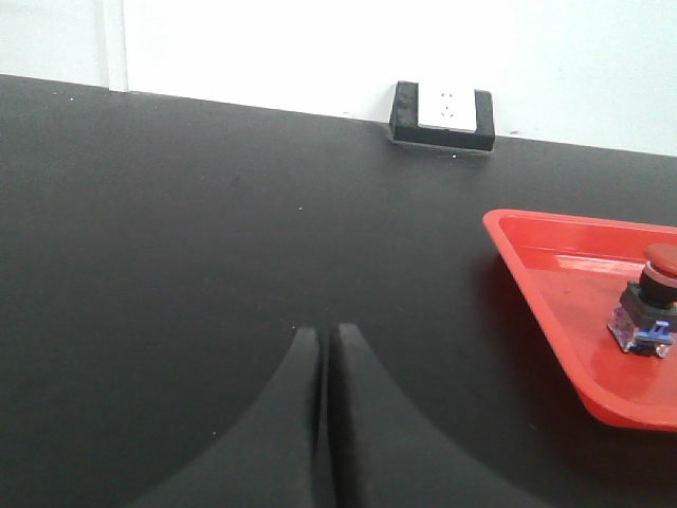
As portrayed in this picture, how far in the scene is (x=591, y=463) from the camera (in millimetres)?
292

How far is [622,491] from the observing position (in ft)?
0.912

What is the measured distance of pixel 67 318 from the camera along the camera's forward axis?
347 millimetres

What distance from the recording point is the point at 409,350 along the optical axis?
1.176ft

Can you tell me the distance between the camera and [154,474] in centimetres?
25.7

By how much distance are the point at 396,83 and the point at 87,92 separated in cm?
47.3

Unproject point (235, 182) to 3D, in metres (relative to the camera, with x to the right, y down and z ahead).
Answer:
(-0.101, -0.053, 0.573)

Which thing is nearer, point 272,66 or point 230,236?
point 230,236

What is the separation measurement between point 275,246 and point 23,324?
0.655 ft

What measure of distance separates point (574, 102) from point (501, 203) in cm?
33.6

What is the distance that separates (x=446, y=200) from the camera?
59.8cm

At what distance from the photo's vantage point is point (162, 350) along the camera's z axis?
33.1 centimetres

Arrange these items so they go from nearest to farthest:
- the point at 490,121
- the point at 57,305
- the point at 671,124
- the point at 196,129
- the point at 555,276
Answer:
the point at 57,305 < the point at 555,276 < the point at 196,129 < the point at 490,121 < the point at 671,124

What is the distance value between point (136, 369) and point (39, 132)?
17.41 inches

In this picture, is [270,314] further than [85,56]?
No

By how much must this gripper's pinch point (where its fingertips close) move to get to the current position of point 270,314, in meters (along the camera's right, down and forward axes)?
(-0.041, 0.030, 0.254)

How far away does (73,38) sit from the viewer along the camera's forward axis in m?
0.801

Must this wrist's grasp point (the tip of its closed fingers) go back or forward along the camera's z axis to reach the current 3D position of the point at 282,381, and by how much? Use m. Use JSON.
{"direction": "back", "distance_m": 0.030}

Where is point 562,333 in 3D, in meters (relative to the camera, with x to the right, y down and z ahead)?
(0.152, 0.067, 0.341)

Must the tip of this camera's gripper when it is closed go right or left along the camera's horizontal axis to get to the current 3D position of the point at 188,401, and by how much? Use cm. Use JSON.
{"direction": "left", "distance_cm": 7.9}

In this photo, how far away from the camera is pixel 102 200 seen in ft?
1.639

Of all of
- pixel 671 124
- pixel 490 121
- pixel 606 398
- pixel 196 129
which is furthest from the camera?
pixel 671 124

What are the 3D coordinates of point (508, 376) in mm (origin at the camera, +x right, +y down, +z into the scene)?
(120, 96, 347)

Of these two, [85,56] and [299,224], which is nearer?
[299,224]

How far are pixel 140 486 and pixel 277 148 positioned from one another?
493 mm

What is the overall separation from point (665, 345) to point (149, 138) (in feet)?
1.910

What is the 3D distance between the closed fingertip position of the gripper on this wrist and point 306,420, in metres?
0.042
